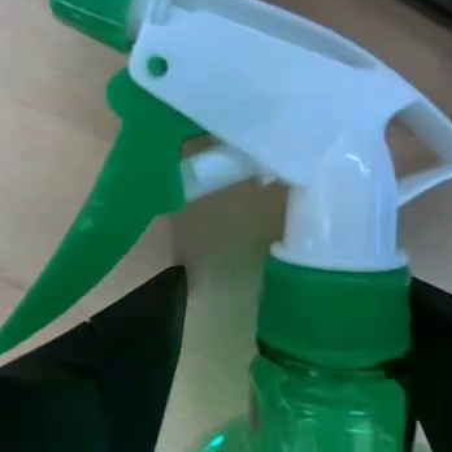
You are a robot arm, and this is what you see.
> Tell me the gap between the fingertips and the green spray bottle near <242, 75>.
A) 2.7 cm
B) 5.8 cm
B
